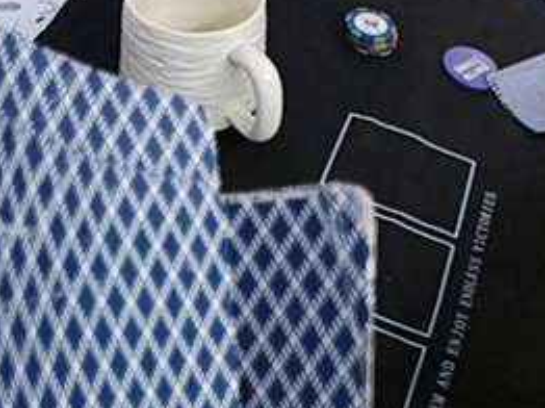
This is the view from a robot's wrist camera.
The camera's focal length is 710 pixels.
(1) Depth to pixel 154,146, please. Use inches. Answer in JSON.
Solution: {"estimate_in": 2.9}
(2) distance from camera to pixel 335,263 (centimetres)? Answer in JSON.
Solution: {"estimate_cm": 7.7}
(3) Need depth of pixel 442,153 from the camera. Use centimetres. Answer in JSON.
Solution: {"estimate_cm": 48.8}
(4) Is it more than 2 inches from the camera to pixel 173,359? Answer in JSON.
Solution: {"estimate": true}
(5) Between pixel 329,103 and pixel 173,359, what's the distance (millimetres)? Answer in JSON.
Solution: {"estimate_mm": 444}
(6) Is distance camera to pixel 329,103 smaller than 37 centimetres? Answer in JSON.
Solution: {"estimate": false}
